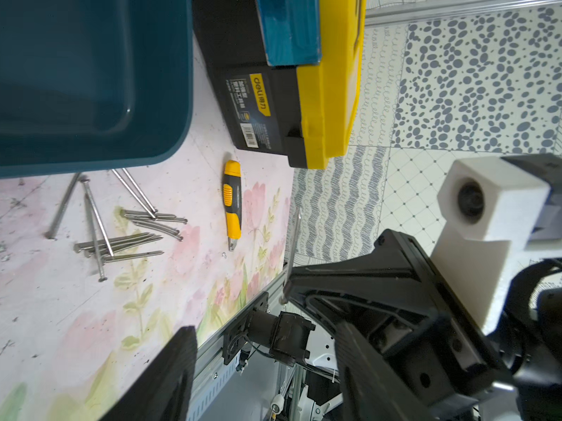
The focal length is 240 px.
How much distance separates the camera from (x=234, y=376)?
521mm

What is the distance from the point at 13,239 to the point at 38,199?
0.029 meters

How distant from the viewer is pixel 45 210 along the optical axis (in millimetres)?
166

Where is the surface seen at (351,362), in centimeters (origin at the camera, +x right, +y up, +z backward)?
(2.4, -5.0, -8.6)

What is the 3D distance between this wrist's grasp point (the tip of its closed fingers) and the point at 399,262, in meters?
0.109

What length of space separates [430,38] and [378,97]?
178 millimetres

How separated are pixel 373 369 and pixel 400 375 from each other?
0.364 ft

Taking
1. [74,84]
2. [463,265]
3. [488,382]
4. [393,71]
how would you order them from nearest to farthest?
[488,382] < [463,265] < [74,84] < [393,71]

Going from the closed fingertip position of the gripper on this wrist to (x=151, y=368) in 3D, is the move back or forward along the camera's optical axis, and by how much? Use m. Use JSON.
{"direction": "back", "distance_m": 0.026}

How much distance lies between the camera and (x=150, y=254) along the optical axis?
262 mm

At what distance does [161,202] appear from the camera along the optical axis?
0.881ft

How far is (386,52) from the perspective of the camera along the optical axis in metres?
0.698

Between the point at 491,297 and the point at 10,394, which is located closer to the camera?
the point at 491,297

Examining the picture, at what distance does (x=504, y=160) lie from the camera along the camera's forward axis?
0.120m

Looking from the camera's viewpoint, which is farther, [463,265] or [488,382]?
[463,265]

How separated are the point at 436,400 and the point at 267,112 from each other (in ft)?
0.993

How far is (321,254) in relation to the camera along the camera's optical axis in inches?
31.64

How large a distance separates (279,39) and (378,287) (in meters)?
0.225

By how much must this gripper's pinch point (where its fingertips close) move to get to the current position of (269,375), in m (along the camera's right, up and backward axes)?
(-0.035, -0.451, -0.678)

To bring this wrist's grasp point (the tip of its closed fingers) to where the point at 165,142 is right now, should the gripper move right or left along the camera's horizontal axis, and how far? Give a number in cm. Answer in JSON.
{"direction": "left", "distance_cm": 9.1}

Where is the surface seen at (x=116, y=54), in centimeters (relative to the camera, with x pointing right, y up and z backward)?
(-14.3, 12.7, -19.2)

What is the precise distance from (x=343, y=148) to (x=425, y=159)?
0.480 m

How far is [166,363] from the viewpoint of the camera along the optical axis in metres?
0.072

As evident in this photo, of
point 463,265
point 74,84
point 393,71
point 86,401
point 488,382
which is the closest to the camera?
point 488,382

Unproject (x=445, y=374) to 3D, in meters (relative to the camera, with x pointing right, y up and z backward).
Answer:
(0.089, -0.084, -0.137)

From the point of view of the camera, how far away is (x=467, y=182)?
0.411 feet

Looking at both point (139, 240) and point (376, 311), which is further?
point (139, 240)
